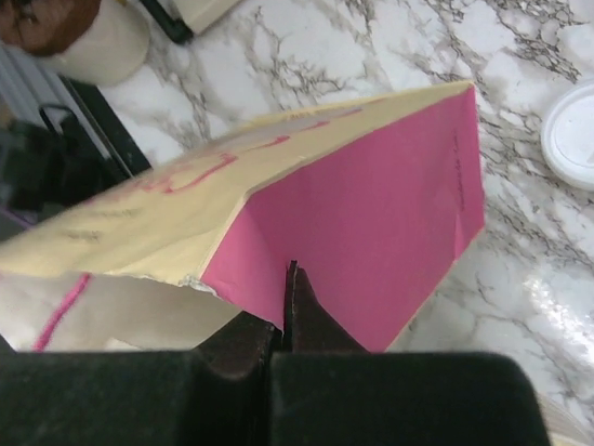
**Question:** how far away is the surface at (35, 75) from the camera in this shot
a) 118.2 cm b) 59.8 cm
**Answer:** b) 59.8 cm

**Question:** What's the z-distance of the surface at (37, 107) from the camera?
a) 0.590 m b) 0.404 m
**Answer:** a) 0.590 m

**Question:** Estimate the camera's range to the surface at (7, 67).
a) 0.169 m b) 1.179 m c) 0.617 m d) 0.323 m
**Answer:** c) 0.617 m

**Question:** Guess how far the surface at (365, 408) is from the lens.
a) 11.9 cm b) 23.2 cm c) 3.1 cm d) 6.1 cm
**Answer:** c) 3.1 cm

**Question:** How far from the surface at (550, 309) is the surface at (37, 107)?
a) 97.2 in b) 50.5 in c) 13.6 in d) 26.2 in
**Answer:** d) 26.2 in

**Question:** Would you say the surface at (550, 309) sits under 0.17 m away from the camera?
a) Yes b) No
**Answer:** b) No

